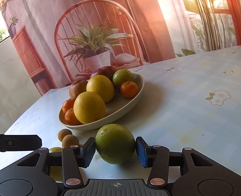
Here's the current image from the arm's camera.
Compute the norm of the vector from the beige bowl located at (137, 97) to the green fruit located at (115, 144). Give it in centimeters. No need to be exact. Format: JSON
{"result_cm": 12}

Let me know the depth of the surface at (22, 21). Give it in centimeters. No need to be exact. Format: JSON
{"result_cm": 57}

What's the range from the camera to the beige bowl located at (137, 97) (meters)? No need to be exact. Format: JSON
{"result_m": 0.24}

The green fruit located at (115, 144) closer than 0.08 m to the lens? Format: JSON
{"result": false}

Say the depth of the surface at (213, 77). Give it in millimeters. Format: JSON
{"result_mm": 240}

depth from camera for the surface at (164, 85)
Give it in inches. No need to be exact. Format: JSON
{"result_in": 11}

